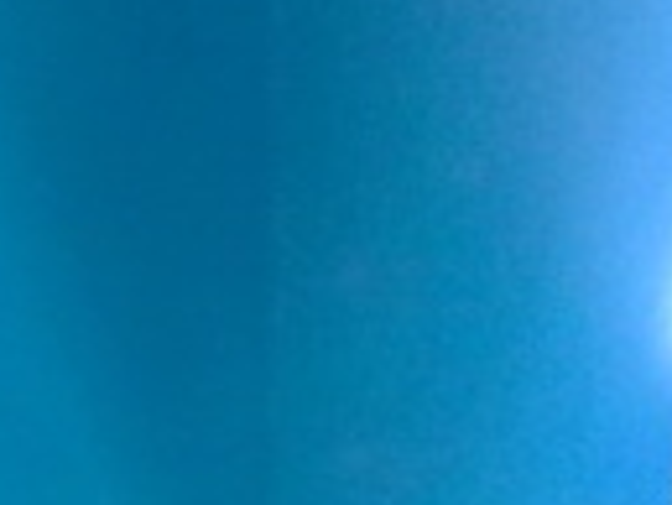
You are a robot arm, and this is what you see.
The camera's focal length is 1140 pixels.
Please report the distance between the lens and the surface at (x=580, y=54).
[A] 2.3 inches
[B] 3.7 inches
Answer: [A] 2.3 inches
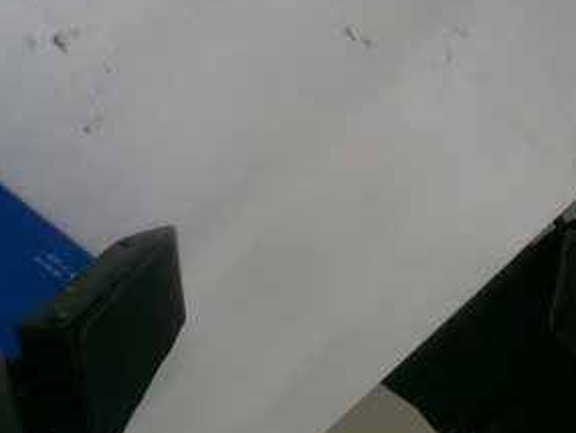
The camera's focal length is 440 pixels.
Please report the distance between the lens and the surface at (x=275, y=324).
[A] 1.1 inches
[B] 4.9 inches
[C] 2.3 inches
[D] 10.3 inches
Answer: [D] 10.3 inches
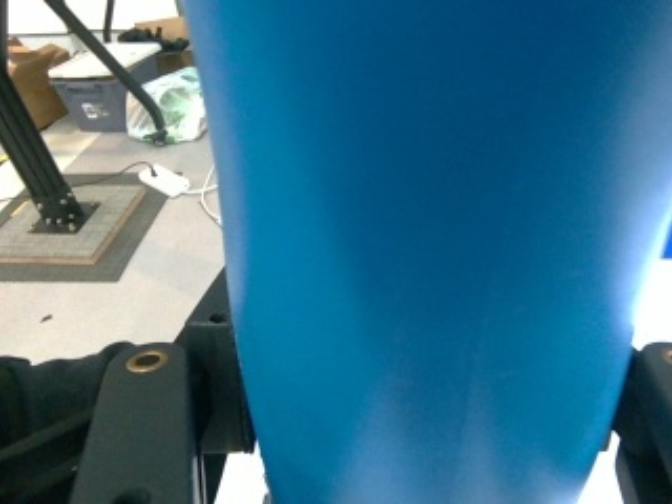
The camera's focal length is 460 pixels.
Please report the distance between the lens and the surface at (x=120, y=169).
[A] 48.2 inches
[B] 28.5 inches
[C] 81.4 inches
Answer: [C] 81.4 inches
